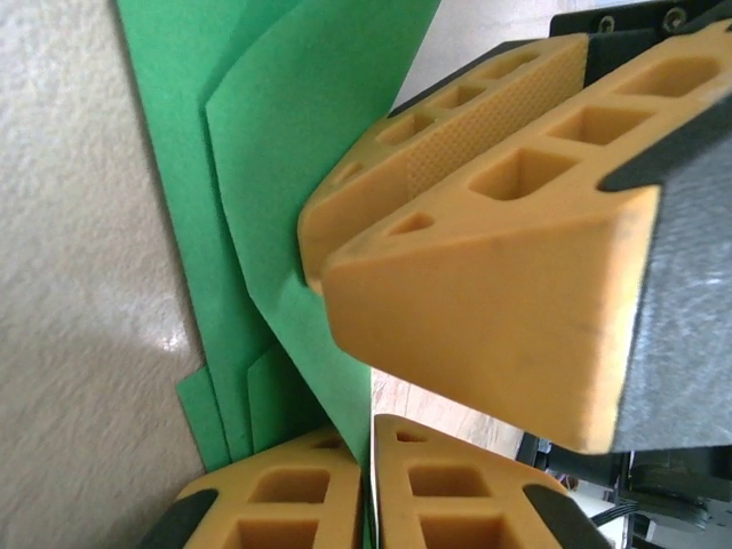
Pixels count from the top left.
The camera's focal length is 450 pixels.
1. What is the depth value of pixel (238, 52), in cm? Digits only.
6.4
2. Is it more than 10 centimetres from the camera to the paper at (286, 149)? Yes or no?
no
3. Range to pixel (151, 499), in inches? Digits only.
2.5
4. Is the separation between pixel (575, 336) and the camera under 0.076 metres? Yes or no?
yes
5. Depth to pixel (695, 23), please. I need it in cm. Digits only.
6.6
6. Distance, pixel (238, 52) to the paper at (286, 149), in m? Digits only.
0.015
